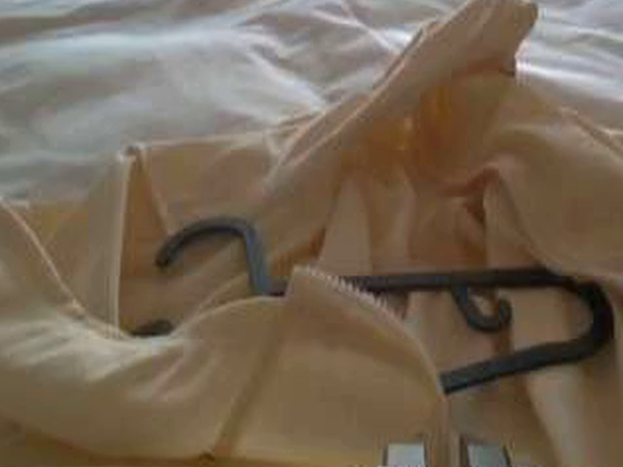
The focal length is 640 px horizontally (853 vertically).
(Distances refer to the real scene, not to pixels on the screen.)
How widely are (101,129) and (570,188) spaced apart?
399 mm

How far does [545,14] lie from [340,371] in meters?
0.527

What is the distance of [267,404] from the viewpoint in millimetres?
278

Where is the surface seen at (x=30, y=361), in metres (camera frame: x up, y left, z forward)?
(-0.046, 0.130, 0.325)

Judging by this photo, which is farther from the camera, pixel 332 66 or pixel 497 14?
pixel 332 66

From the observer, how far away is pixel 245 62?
0.661 metres

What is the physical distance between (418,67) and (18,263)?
0.263 metres

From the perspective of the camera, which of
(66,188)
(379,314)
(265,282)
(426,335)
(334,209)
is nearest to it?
(379,314)

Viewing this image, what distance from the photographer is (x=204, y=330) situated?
0.303m

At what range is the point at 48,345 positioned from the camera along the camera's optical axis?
33.2 centimetres

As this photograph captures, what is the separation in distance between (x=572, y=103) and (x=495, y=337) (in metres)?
0.250

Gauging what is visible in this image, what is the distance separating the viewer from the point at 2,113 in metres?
0.638

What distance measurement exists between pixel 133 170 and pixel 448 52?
0.222 meters

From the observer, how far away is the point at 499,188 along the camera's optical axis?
37.2cm

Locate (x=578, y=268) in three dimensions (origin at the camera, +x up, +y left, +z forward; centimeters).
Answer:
(-1.3, -13.7, 31.2)

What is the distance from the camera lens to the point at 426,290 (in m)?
0.340

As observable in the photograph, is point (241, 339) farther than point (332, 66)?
No

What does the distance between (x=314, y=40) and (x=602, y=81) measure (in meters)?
0.304

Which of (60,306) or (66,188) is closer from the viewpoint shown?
(60,306)

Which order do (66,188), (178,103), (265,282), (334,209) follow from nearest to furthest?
(265,282)
(334,209)
(66,188)
(178,103)

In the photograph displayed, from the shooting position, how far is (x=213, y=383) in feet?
0.939

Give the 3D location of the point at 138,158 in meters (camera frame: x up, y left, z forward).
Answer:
(0.037, 0.111, 0.449)

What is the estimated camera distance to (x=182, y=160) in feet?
1.508
